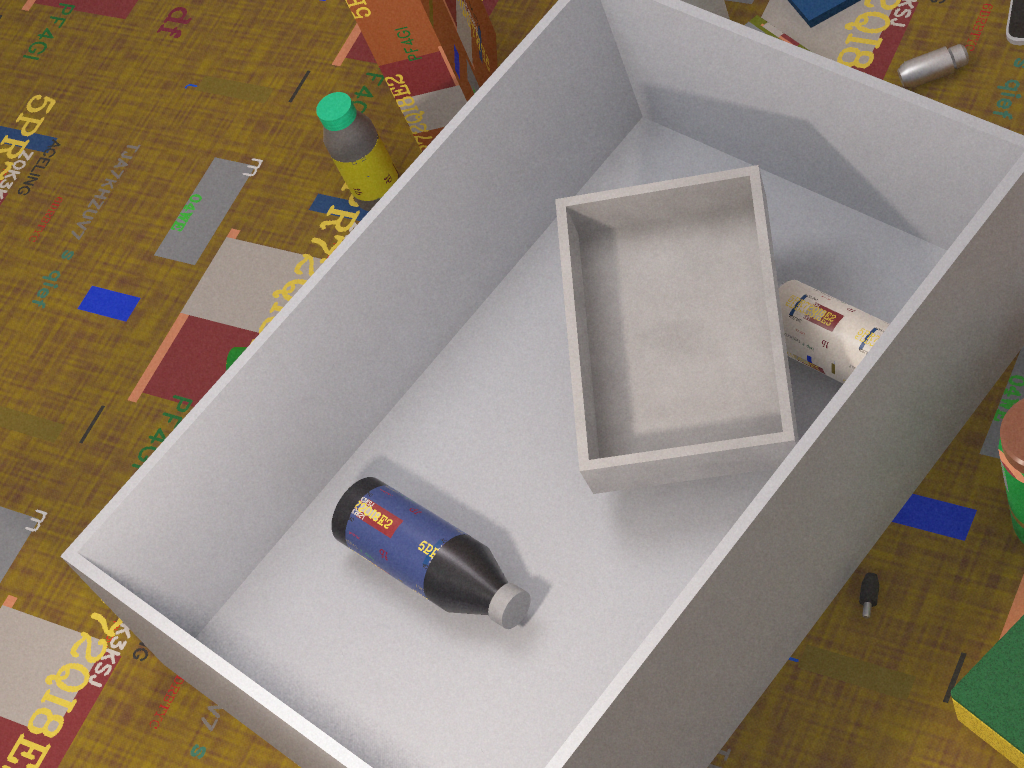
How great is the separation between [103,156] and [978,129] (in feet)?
2.759

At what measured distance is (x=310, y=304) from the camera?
1.492m

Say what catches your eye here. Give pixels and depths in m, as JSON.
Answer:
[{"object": "bin", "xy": [675, 331], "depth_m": 1.512}, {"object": "plug", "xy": [932, 65], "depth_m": 1.632}]

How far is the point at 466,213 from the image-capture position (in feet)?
5.206

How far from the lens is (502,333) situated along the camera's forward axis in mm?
1629

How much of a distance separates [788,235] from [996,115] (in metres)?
0.189

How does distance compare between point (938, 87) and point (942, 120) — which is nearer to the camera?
point (942, 120)

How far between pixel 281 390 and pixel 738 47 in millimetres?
419

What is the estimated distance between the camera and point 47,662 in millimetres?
1584

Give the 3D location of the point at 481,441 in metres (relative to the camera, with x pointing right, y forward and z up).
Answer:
(-0.023, 1.577, -0.044)

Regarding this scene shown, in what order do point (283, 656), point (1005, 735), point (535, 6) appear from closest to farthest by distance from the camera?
point (1005, 735) → point (283, 656) → point (535, 6)

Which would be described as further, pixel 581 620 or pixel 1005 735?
pixel 581 620

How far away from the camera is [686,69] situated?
1.598 m

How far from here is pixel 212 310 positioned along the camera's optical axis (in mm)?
1736

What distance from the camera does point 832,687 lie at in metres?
1.386

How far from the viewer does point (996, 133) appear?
1387 millimetres

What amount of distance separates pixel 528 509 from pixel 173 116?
582 millimetres

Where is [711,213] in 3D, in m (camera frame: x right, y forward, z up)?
(0.149, 1.540, 0.127)
